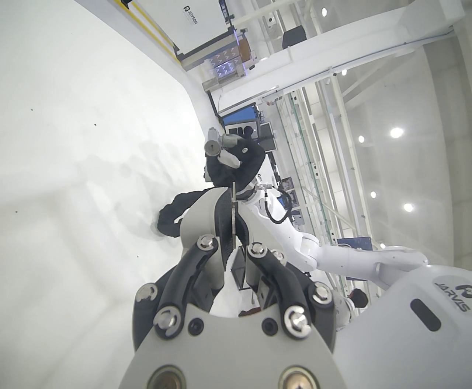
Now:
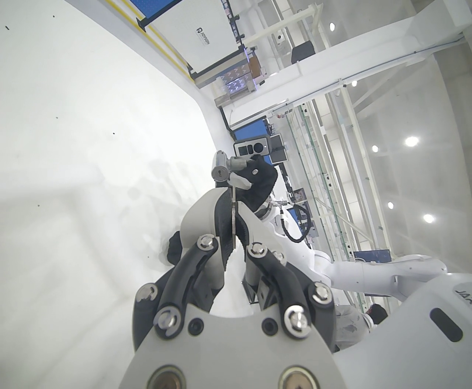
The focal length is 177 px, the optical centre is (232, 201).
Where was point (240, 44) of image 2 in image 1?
[230, 25]
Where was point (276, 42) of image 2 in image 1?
[266, 25]
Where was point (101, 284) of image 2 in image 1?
[91, 289]
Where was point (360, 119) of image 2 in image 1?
[348, 109]
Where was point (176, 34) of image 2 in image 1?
[161, 12]
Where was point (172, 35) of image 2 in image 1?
[157, 12]
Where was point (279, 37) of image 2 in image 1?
[270, 19]
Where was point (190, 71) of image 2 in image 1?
[176, 52]
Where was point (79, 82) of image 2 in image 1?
[55, 68]
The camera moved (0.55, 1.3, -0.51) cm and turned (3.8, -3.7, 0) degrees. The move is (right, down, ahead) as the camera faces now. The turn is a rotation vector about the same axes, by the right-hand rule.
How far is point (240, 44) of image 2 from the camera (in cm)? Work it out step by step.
Same point in image 1: (230, 25)
Lens distortion: too large to triangulate
Estimated depth ≈ 285.4 cm
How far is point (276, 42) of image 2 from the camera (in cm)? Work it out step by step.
Same point in image 1: (266, 25)
Lens distortion: too large to triangulate
Estimated depth ≈ 413.0 cm
